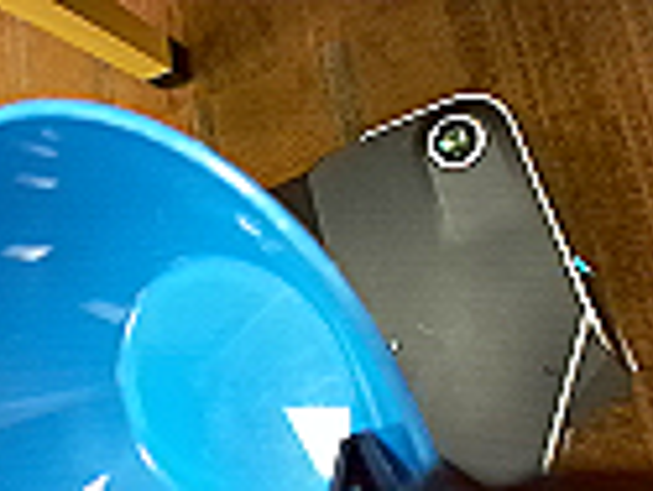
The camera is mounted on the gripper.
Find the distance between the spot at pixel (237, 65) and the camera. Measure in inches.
36.8 inches

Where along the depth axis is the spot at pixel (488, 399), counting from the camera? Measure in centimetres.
45.9 centimetres

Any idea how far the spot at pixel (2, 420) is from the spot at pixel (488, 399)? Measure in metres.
0.409 metres

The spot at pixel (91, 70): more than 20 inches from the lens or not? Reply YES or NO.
YES

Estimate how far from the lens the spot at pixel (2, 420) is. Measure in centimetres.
16.6 centimetres

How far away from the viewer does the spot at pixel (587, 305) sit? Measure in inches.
17.0 inches

